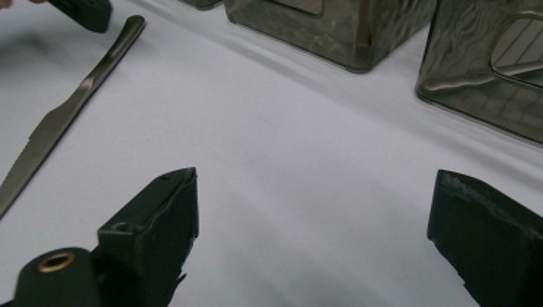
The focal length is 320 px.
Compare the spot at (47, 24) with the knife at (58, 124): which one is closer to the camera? The knife at (58, 124).
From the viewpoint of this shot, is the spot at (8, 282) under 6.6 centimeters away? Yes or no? No.
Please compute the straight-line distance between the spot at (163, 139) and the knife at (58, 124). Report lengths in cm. 7.6 centimeters.
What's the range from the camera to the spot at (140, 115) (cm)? 21.5 centimeters.
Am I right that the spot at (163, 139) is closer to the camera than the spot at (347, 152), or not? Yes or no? No.
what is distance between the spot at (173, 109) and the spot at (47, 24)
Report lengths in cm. 22.3 centimeters.
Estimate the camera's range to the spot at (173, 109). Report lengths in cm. 21.5 centimeters.
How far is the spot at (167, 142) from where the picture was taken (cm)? 19.4 centimeters.
